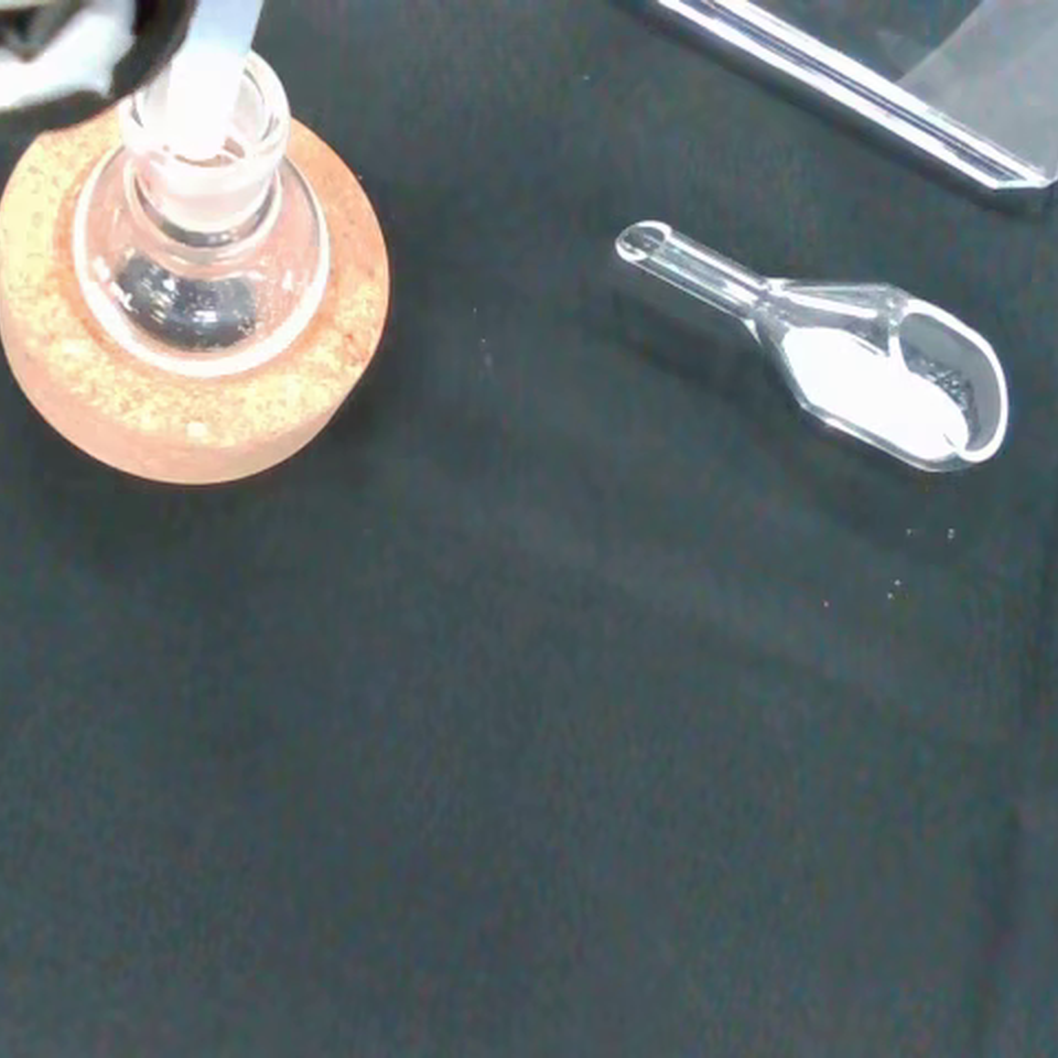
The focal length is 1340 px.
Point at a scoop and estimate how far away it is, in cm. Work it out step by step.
Location: (873, 362)
Opposite edges: (618, 238), (1005, 425)
Span in the image = √((1005 − 618)² + (425 − 238)²) = 430 px
Real span ≈ 10.8 cm
Depth = focal length × real span / span in the image = 1340 × 10.8 / 430 = 33.7 cm
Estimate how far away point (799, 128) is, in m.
0.361
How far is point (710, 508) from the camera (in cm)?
32.5
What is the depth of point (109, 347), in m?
0.261
